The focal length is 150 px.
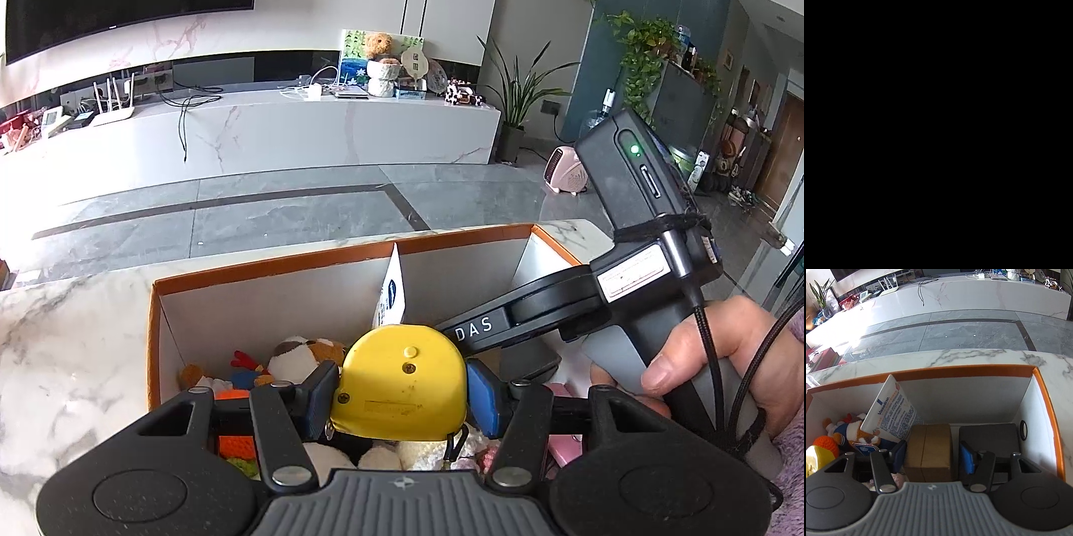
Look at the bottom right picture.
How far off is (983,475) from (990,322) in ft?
4.25

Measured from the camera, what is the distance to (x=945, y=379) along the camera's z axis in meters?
0.14

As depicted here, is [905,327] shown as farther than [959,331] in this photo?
Yes

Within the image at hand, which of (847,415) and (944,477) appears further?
(847,415)

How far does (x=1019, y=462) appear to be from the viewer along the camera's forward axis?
0.07 m

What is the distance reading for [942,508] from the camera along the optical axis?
0.158 ft

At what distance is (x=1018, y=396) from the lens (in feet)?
0.50

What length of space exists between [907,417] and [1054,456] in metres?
0.15

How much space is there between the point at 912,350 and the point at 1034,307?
123.0 cm

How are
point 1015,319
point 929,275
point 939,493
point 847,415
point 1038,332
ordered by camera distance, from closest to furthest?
point 939,493
point 847,415
point 1038,332
point 1015,319
point 929,275

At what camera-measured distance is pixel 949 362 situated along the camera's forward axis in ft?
0.99

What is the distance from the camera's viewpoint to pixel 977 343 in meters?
0.96

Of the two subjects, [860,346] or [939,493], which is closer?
[939,493]

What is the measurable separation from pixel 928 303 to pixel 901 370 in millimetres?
1451

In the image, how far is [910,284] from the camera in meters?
1.21

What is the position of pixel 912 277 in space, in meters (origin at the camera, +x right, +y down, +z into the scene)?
(-0.262, -1.315, 1.203)

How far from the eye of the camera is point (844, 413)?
21.4 centimetres

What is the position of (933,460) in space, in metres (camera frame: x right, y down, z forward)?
(-0.005, 0.046, 0.118)

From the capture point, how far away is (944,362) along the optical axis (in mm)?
305

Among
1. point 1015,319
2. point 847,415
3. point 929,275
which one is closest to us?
point 847,415

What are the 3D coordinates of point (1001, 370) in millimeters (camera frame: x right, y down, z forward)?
(55, -28, 126)

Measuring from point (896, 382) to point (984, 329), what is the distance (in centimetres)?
111.4

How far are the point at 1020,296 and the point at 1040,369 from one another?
1301 millimetres
